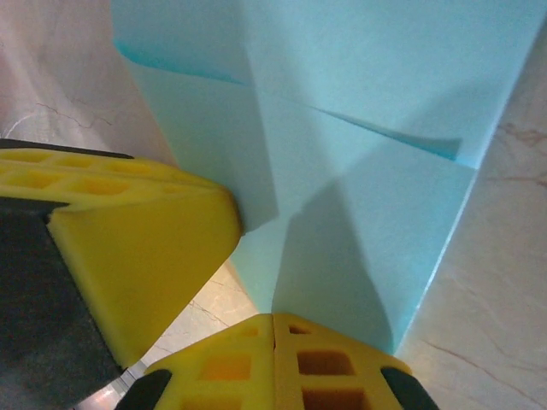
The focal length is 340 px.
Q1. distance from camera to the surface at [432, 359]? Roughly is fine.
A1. 6 cm

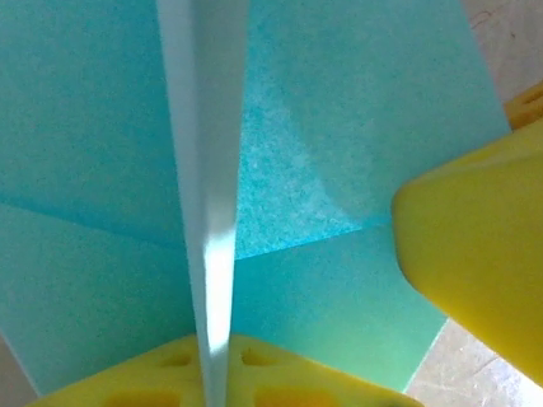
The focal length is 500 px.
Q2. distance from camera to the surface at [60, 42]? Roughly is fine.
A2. 7 cm

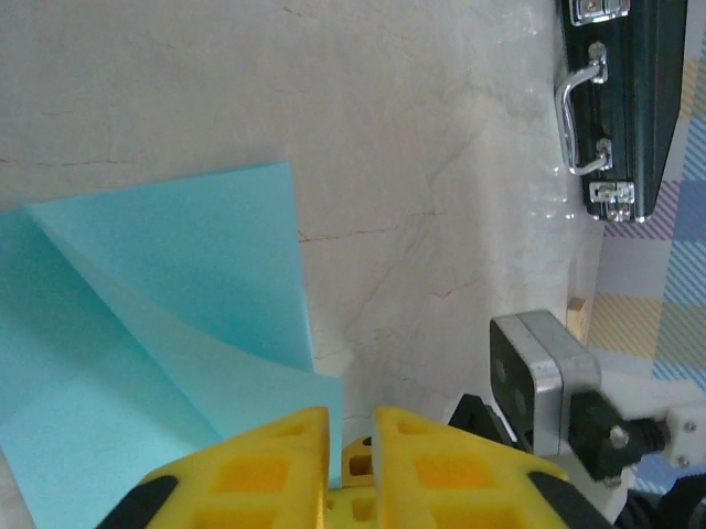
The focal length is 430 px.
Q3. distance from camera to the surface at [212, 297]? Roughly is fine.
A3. 14 cm

